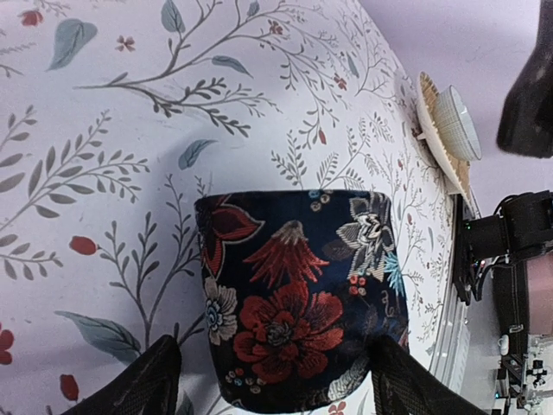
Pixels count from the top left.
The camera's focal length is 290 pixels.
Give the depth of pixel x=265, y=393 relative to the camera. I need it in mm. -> 75 mm
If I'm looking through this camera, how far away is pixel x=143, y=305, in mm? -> 94 mm
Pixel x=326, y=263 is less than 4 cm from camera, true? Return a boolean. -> false
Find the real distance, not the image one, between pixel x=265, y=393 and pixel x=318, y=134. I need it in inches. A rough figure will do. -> 6 in
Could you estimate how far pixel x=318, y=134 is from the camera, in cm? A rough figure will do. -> 19 cm
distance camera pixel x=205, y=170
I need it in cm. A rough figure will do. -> 13 cm
